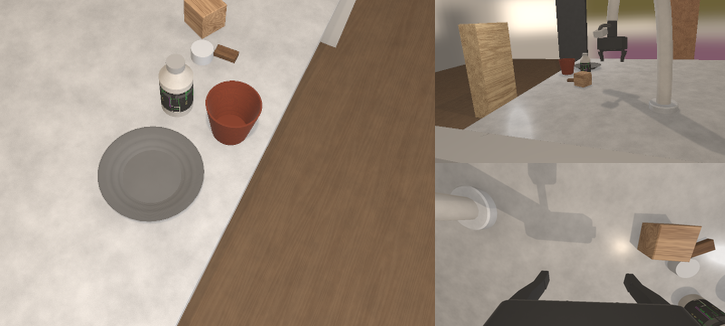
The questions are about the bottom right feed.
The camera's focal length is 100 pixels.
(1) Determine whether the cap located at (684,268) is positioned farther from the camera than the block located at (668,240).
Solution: Yes.
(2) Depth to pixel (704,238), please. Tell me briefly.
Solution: The camera is 20.5cm from pixel (704,238).
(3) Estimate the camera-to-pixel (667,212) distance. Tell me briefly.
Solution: 19.9cm or so.
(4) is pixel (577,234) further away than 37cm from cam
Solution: No.
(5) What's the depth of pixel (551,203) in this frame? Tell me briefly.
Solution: 21.4cm or so.
